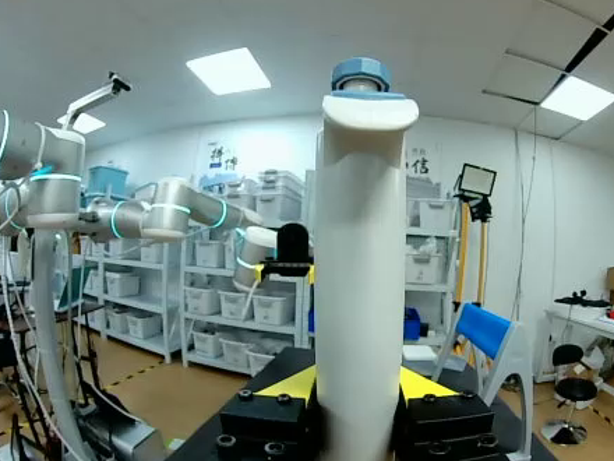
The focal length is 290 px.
From where this photo was taken, how far away is the spot at (161, 306)? I need it in centimeters. A rough figure will do. Write numbers in words. Answer: two hundred sixty-eight centimetres
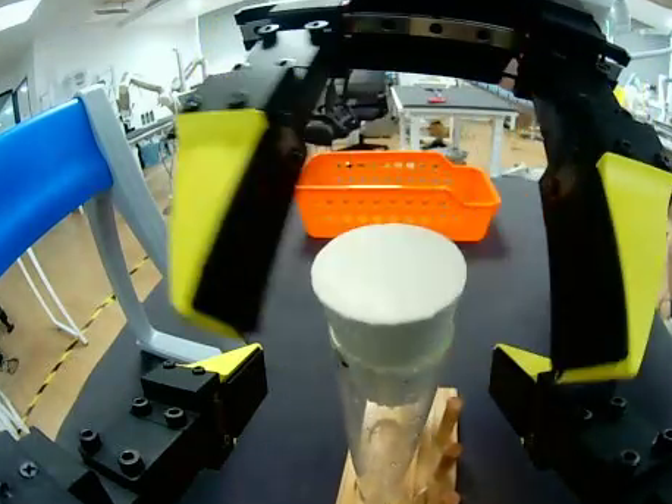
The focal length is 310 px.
From where this photo was taken, how far away is the spot at (283, 393)? I need it in centimeters. A rough figure will do. Write numbers in words. Answer: twenty-six centimetres
